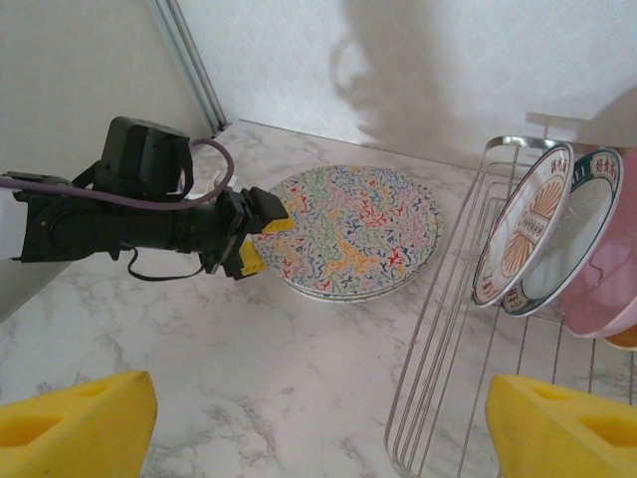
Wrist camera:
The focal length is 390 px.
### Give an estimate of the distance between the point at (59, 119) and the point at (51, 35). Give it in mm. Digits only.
126

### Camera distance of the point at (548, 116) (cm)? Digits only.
48.9

